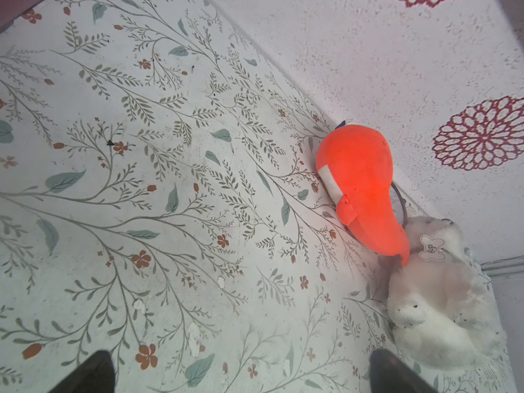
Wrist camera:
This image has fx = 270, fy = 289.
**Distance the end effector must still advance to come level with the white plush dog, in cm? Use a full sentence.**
To be level with the white plush dog, the gripper must still advance 21.0 centimeters.

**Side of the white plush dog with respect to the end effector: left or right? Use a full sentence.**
The side of the gripper that the white plush dog is on is the right.

